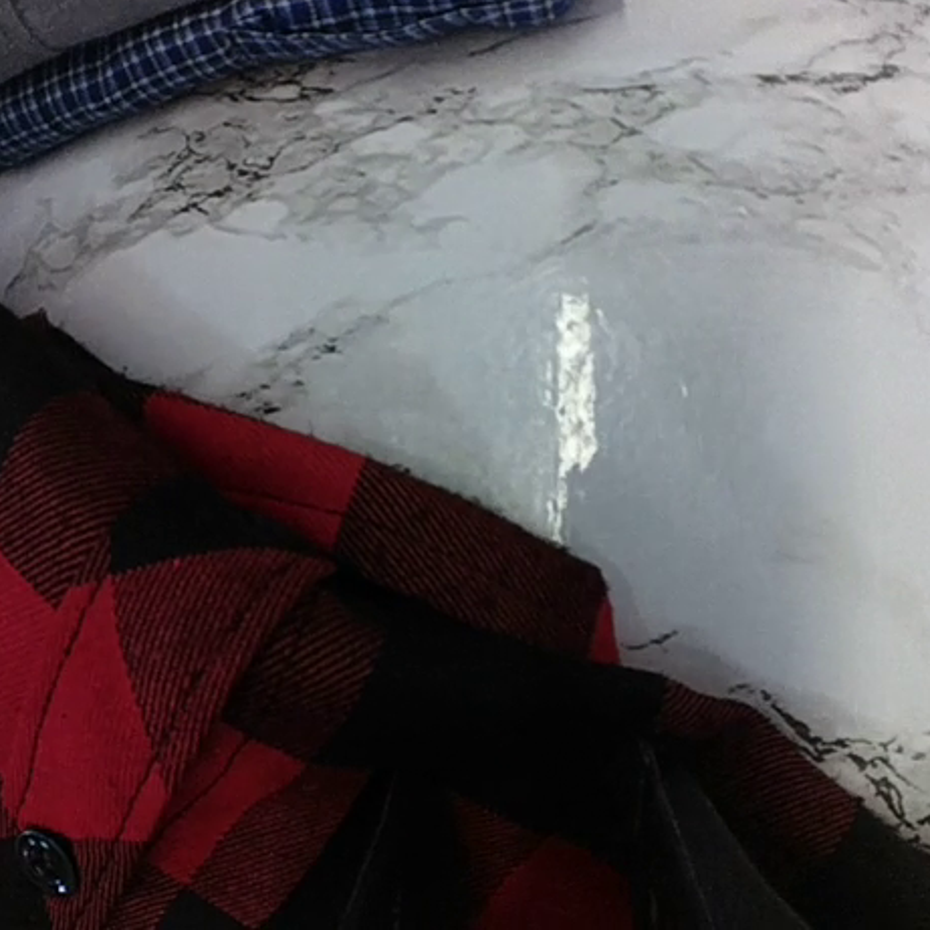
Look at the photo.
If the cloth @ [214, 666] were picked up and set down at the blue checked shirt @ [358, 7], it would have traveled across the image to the right.
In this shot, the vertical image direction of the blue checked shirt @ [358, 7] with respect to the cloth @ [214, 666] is up.
